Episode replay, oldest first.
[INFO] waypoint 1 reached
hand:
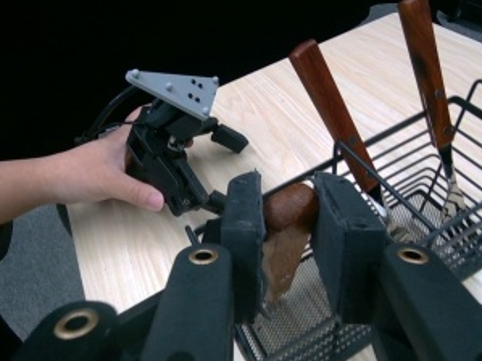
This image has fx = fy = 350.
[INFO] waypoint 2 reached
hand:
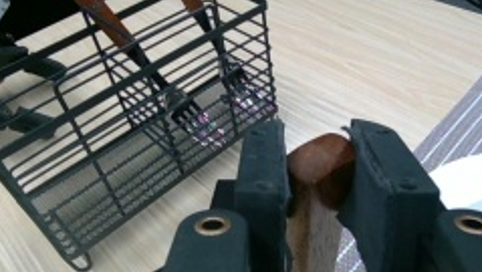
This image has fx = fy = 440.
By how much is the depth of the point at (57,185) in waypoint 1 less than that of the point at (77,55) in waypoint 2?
9 inches.
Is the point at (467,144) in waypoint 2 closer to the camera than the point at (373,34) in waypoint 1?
Yes.
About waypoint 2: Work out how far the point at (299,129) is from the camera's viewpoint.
16 inches.
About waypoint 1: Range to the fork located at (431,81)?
8 inches.
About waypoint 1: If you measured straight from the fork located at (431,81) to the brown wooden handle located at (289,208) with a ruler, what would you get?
7 inches.
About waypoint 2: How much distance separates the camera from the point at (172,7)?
24 inches.
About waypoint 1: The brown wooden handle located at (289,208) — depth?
4 inches.
